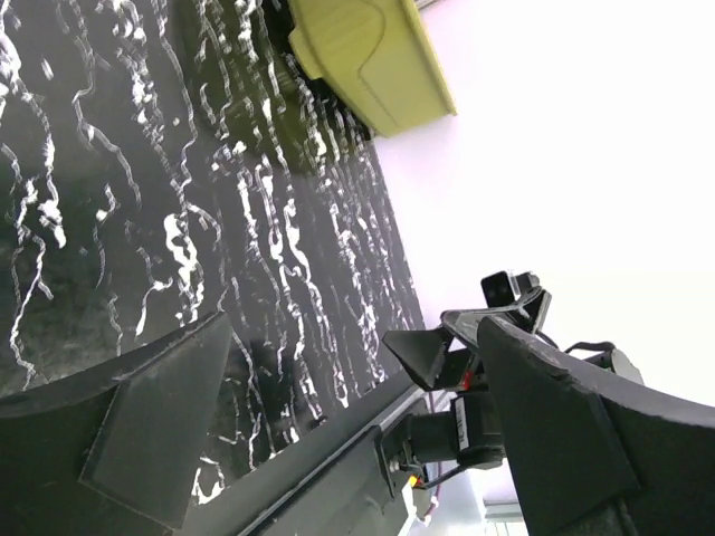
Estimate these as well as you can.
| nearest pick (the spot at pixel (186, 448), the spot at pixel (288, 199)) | the spot at pixel (186, 448) |
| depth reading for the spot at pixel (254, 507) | 12.7 inches |
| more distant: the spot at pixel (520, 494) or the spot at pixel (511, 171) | the spot at pixel (511, 171) |
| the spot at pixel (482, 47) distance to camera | 33.0 inches |
